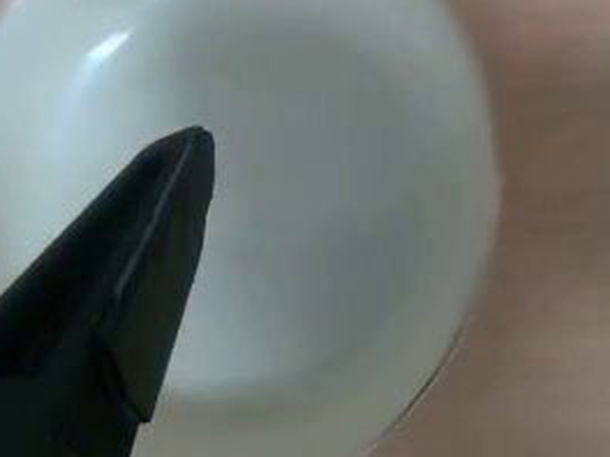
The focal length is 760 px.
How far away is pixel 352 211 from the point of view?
0.20 m

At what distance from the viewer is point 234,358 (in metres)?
0.20

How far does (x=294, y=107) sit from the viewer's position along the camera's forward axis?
212mm

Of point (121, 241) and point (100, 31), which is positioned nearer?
point (121, 241)

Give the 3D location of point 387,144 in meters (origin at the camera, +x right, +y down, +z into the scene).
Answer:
(0.022, -0.023, 0.201)

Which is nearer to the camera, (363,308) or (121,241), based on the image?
(121,241)

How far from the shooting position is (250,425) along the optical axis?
194mm

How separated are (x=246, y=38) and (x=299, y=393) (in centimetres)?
10.1

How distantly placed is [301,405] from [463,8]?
0.11 m

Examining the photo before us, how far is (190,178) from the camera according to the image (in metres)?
0.12

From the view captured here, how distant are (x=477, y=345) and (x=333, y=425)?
3.9 centimetres

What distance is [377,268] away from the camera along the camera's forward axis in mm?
195

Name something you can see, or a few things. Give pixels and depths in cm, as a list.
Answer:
- shallow bowl [317,174]: 20.6 cm

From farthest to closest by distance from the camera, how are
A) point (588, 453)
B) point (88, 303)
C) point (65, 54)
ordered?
point (65, 54) > point (588, 453) > point (88, 303)

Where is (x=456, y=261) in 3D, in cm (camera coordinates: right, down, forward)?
(3.8, 0.8, 18.7)

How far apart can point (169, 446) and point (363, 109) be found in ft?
0.32

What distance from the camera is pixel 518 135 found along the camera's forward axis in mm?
189

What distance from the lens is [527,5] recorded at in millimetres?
194
